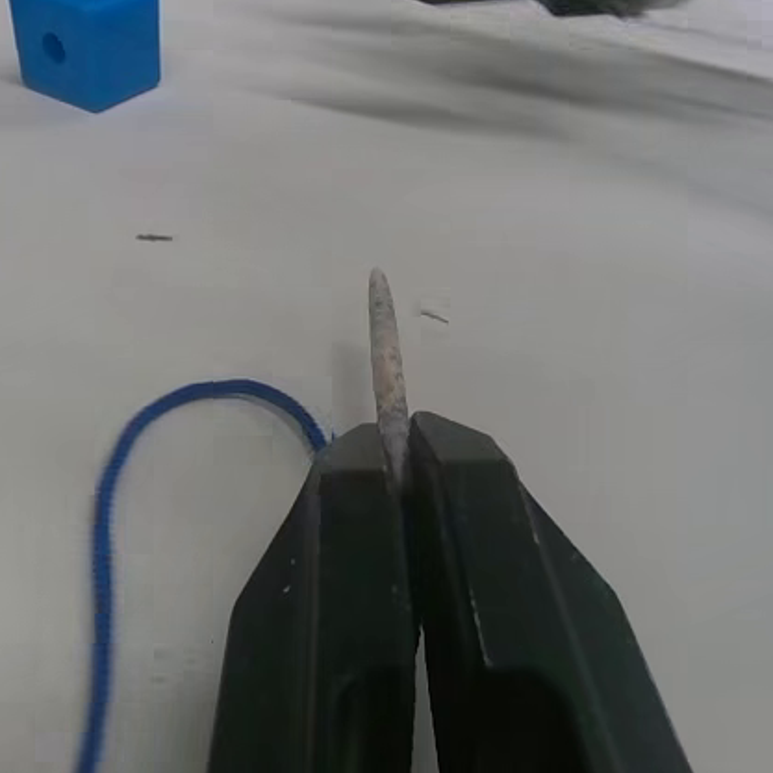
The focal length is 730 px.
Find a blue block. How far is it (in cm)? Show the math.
Pixel: (86, 19)
Opposite edges: (17, 49), (158, 26)
Apparent size = √((158 − 17)² + (49 − 26)²) = 143 px
True size ≈ 4.0 cm
Depth = focal length × true size / apparent size = 730 × 4.0 / 143 = 20.4 cm
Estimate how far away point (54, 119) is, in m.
0.20
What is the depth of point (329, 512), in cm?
7.1
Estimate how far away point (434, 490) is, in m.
0.07
